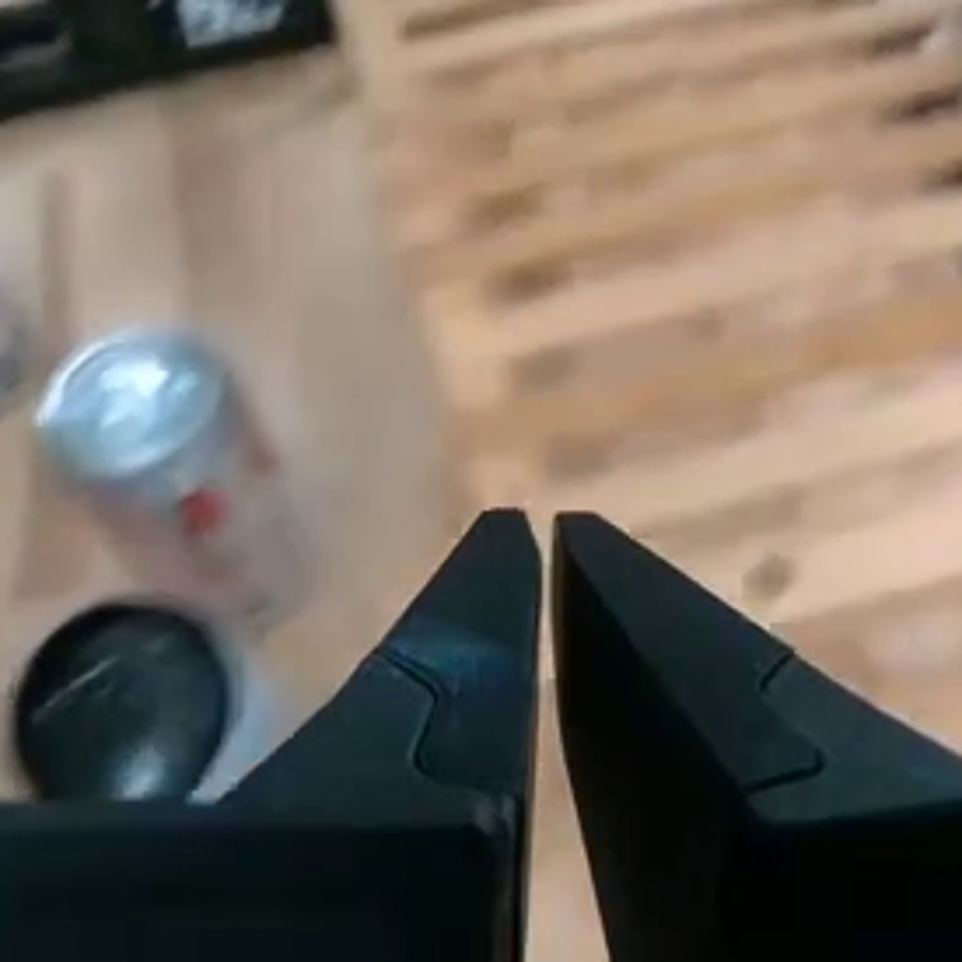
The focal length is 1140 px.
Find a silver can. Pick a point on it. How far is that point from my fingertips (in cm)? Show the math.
Where the fingertips would meet: at (567, 569), depth ≈ 10.9 cm
Silver can: at (155, 439), depth ≈ 33.9 cm
Forward = object depth - fingertip depth = 33.9 - 10.9 = 23.0 cm
Right of the fingertips ≈ -10.0 cm
Down from the fingertips ≈ 0.0 cm
Straight-line distance = sqrt(forward^2 + right^2 + down^2) = sqrt(23.0^2 + (-10.0)^2 + 0.0^2) = 25.1 cm
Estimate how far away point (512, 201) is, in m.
0.32
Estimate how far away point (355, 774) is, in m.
0.06
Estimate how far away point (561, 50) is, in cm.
34.8
